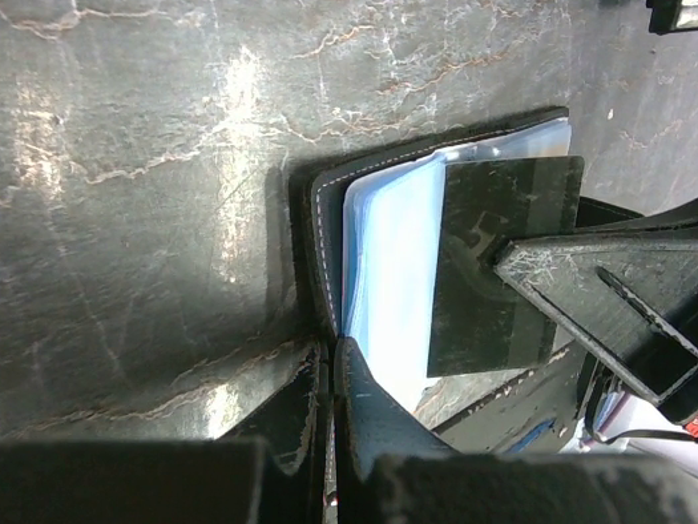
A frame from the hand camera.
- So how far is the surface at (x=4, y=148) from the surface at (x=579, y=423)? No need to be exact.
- 49 cm
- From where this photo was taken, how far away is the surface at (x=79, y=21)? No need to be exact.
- 8 cm
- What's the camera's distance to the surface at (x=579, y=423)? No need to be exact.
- 46 cm
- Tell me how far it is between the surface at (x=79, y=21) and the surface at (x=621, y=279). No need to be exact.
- 18 cm
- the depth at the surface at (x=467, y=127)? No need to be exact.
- 18 cm
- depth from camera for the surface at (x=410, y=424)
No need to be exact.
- 9 cm
